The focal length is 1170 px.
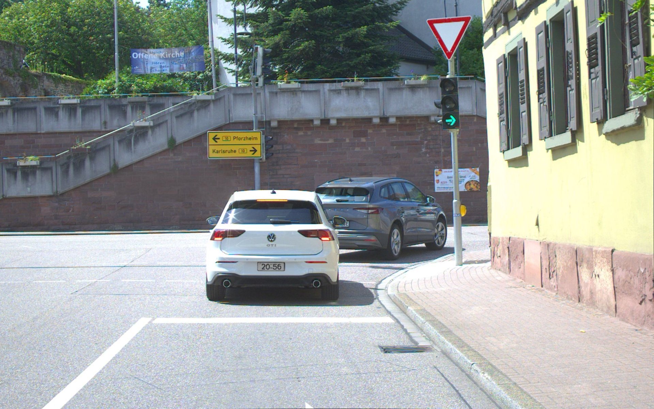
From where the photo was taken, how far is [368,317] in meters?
13.4

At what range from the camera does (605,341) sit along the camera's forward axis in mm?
10013

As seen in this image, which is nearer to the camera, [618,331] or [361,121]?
[618,331]

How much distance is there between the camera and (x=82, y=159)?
143ft

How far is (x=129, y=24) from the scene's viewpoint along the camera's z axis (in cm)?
6229

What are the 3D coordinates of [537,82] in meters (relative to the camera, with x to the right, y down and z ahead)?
(2.79, -1.53, 15.32)

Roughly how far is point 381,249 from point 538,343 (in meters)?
12.7

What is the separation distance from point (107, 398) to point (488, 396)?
8.99 ft

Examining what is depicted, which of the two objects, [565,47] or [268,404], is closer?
[268,404]

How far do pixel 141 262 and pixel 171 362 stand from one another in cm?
1238

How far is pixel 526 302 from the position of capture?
530 inches

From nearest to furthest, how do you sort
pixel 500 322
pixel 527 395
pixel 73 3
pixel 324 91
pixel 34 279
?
pixel 527 395 → pixel 500 322 → pixel 34 279 → pixel 324 91 → pixel 73 3

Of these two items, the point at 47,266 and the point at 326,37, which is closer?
the point at 47,266

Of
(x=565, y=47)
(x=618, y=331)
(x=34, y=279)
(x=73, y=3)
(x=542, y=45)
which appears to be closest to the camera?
(x=618, y=331)

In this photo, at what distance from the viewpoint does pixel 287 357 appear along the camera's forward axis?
1025 cm

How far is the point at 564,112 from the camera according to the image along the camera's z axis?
1382 centimetres

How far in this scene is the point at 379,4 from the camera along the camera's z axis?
48434 mm

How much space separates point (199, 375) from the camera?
30.5 ft

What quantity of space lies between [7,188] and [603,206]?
114 feet

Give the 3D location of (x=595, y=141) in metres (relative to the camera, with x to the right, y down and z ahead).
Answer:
(2.86, -0.61, 12.32)

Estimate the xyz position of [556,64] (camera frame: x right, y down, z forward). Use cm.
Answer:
(277, -161, 1394)

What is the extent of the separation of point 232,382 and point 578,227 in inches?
224

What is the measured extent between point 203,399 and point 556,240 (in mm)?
7281
